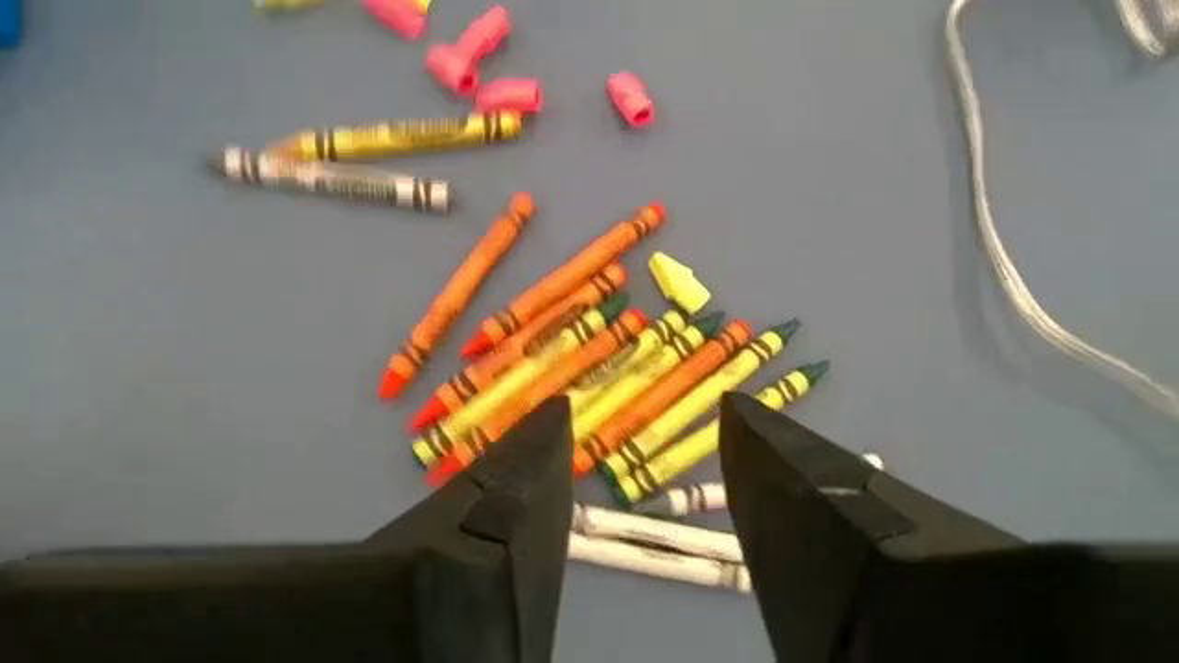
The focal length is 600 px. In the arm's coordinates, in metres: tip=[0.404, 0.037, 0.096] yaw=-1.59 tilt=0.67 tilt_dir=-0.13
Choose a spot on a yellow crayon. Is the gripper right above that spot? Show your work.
Yellow crayon: pixel (645, 442)
Spot straight below the gripper: (597, 470)
Offset right in the picture ≈ 0.016 m
Offset up in the picture ≈ 0.008 m
Picture right, in the arm's axes = (cos(yaw), sin(yaw)) = (cos(-1.59), sin(-1.59)) = (-0.019, -1.000)
Picture up, in the arm's axes = (-sin(yaw), cos(yaw)) = (1.000, -0.019)
Move = offset right · picture right + offset up · picture up = 0.016 · (-0.019, -1.000) + 0.008 · (1.000, -0.019) = (0.008, -0.016) m
New position = tip + move = (0.404, 0.037) + (0.008, -0.016) = (0.412, 0.021) m
Distance to move = √(0.008² + (-0.016)²) = 0.018 m
Lined up (within 0.02 m)? 0.018 < 0.02, so yes
